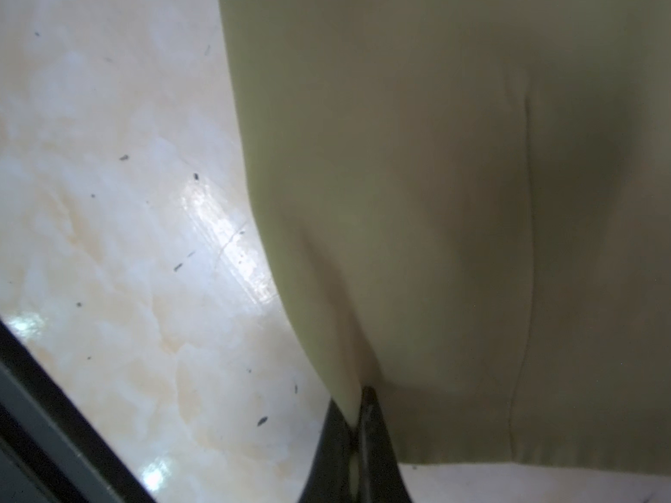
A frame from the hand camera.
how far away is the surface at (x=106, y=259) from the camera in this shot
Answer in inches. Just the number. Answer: 3.9
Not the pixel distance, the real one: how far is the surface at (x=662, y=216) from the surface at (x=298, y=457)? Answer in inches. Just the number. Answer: 5.6
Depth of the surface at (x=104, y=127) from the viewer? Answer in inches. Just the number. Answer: 3.7
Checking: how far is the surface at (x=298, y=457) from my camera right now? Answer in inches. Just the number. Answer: 4.1
